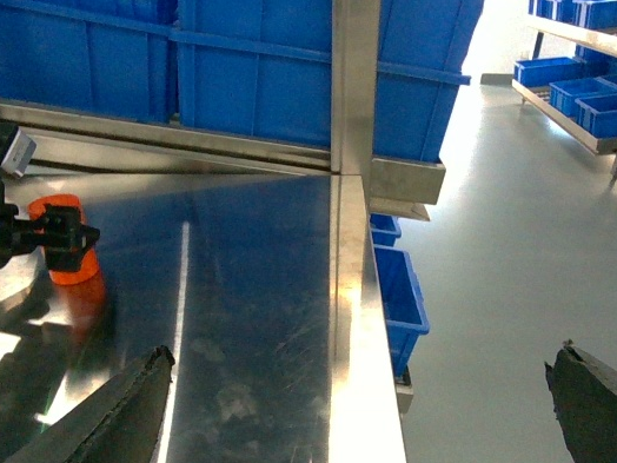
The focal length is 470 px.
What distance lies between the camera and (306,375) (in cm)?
38.1

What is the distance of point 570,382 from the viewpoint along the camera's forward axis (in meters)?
0.089

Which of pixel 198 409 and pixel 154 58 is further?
pixel 154 58

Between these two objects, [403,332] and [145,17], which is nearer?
[145,17]

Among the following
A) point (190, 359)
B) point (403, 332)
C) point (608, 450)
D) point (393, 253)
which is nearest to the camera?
point (608, 450)

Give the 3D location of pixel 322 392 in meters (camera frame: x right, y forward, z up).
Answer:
(0.010, 0.365, -0.127)

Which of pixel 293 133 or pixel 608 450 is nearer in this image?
pixel 608 450

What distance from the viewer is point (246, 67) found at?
30.29 inches

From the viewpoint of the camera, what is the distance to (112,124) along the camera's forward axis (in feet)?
2.593

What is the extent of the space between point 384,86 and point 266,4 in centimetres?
22.0

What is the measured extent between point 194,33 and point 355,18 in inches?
10.00

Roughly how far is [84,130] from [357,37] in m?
0.470

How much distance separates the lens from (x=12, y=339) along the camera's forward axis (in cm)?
42.0

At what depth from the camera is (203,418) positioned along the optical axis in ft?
1.128

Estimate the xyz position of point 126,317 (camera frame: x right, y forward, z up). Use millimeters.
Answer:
(-174, 449, -83)

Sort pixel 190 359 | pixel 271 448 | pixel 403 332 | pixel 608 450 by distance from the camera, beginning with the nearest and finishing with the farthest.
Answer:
pixel 608 450 → pixel 271 448 → pixel 190 359 → pixel 403 332

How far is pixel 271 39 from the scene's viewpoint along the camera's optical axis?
0.746 m

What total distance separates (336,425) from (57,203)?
0.339 m

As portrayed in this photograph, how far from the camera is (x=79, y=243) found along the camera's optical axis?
0.453 metres

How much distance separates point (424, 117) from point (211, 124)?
0.361 m

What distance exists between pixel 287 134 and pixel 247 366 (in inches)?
20.18

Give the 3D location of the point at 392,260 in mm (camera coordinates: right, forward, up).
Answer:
(240, 1349, -86)

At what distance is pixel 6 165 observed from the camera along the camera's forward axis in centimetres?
41.6
